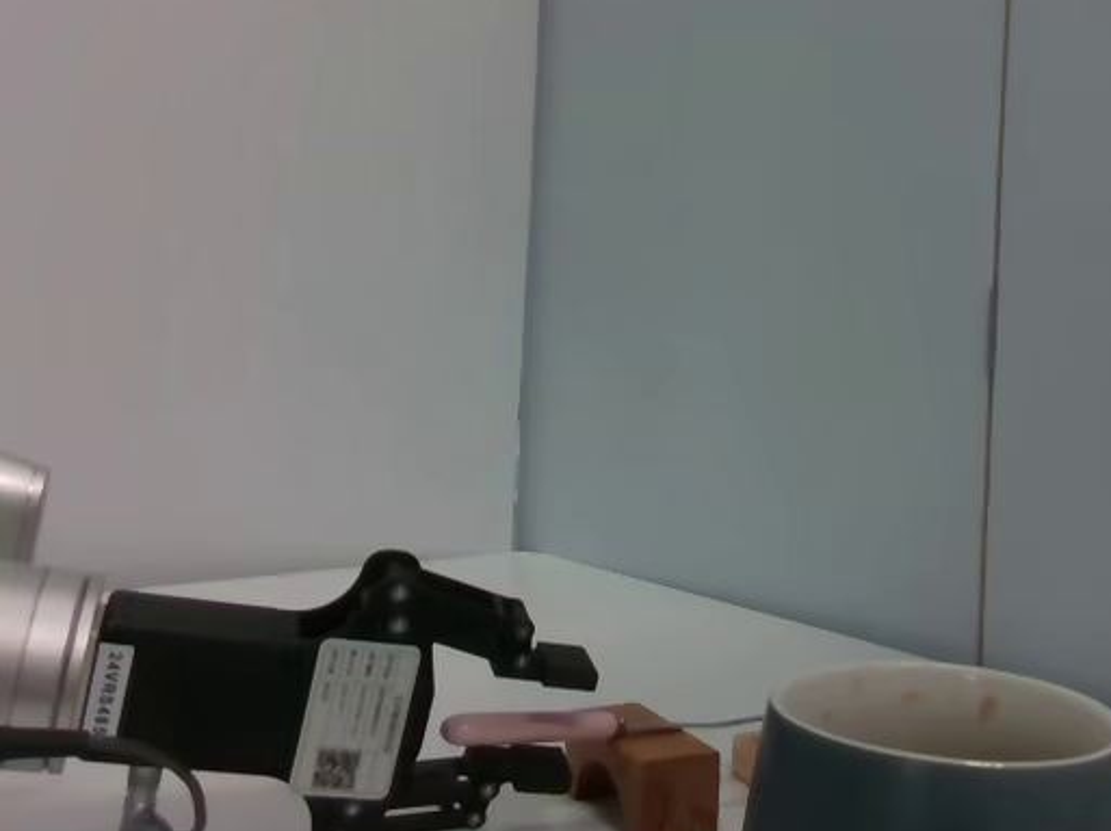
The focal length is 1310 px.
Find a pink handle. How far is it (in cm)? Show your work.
Position in the image: (484, 728)
Edge pixels: (442, 731), (620, 723)
Apparent size = sqrt((620 - 442)^2 + (731 - 723)^2) = 178 px
True size ≈ 6.0 cm
Distance from the camera = focal length * true size / apparent size = 1310 * 6.0 / 178 = 44.2 cm
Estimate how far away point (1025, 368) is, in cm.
65.9
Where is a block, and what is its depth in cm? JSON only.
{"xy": [661, 777], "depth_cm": 41.6}
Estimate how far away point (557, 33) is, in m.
0.928
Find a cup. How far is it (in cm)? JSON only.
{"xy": [893, 756], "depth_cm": 25.3}
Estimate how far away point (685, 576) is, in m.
0.822
